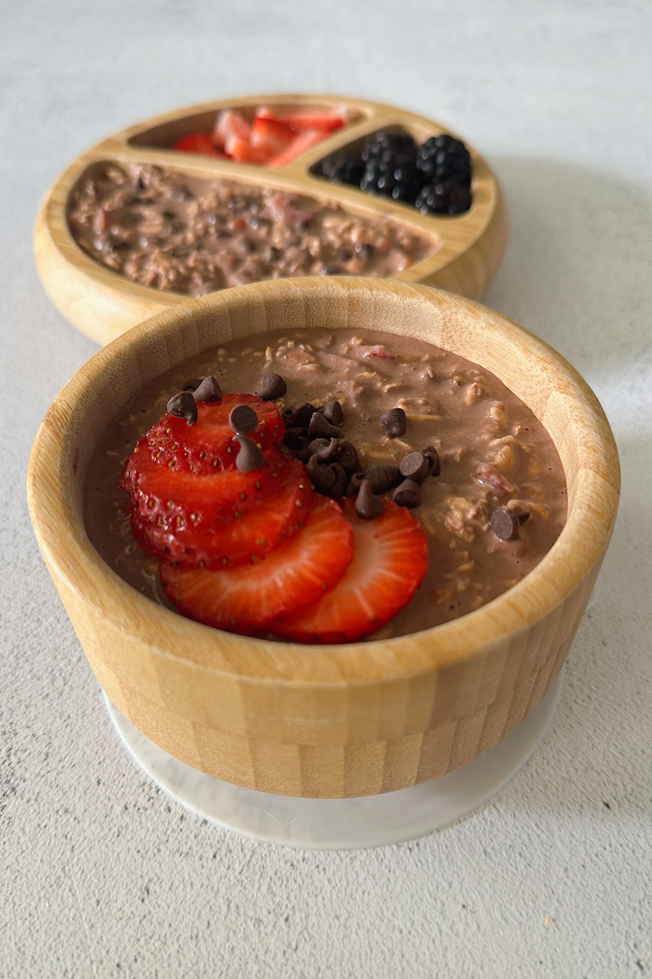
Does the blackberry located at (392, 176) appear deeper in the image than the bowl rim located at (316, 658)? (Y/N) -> Y
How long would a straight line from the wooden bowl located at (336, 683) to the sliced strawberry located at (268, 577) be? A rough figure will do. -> 3 cm
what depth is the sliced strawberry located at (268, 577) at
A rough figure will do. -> 30 cm
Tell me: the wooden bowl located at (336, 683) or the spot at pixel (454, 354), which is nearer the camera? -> the wooden bowl located at (336, 683)
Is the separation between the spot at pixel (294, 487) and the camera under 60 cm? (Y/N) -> Y
